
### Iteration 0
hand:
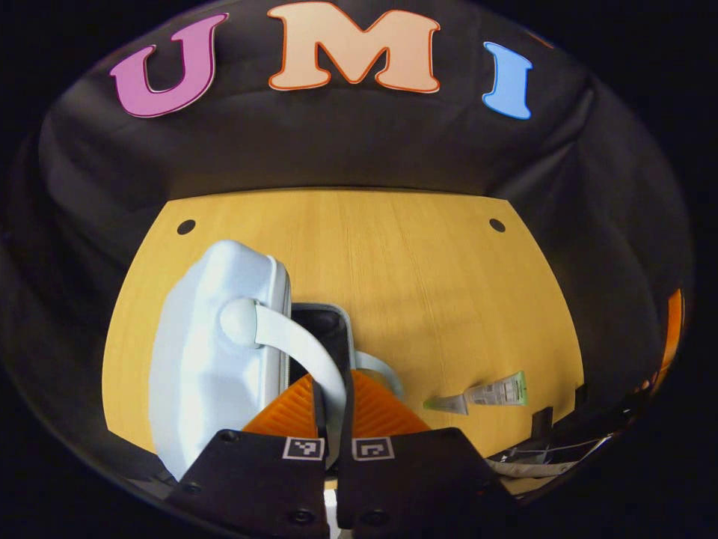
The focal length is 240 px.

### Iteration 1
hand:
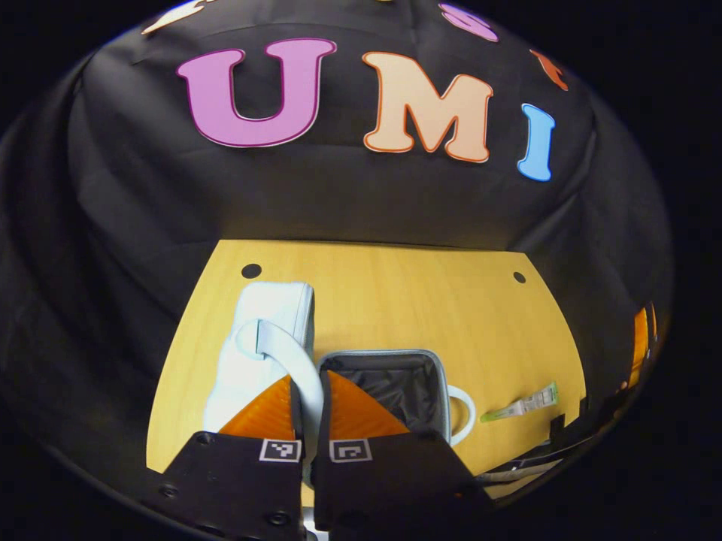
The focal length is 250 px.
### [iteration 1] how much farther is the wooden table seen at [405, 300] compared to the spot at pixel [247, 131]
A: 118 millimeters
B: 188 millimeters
B

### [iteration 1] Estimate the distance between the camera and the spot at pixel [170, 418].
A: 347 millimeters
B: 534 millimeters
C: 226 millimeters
C

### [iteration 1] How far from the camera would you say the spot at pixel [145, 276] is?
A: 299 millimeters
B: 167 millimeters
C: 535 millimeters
C

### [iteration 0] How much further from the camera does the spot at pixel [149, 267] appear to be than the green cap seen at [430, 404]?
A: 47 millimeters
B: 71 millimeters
B

